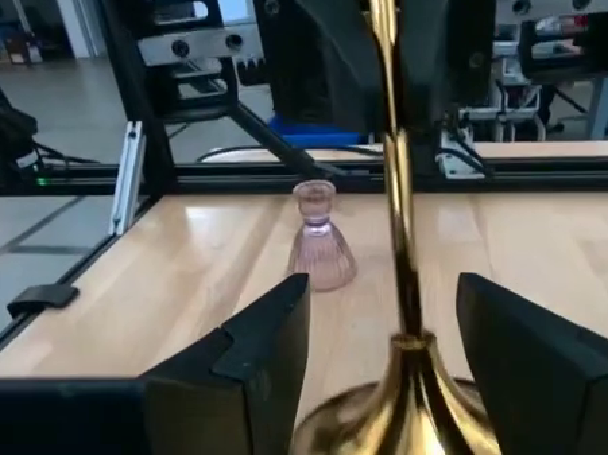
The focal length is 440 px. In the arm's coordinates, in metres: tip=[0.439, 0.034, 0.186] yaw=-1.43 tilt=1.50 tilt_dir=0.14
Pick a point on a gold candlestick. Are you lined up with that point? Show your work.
Gold candlestick: at (413, 413)
Spot straight below the gripper: (381, 289)
Offset right in the picture ≈ 0.004 m
Offset up in the picture ≈ -0.019 m
Picture right, in the arm's axes = (cos(yaw), sin(yaw)) = (cos(-1.43), sin(-1.43)) = (0.140, -0.990)
Picture up, in the arm's axes = (-sin(yaw), cos(yaw)) = (0.990, 0.140)
Move = offset right * picture right + offset up * picture up = 0.004 * (0.140, -0.990) + (-0.019) * (0.990, 0.140) = (-0.018, -0.007) m
Target = tip + move = (0.439, 0.034) + (-0.018, -0.007) = (0.421, 0.027) m
Length of the move = sqrt((-0.018)^2 + (-0.007)^2) = 0.019 m
Lined up (within 0.02 m)? 0.019 < 0.02, so yes
